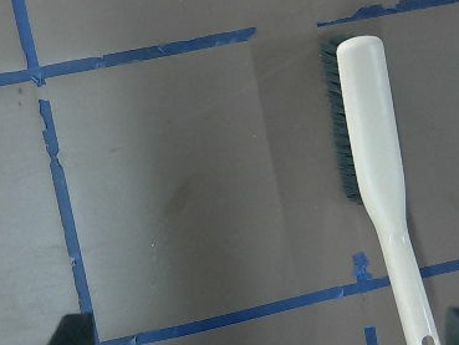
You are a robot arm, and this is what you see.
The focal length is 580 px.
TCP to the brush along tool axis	29 centimeters
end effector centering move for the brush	right: 9 centimeters and up: 6 centimeters
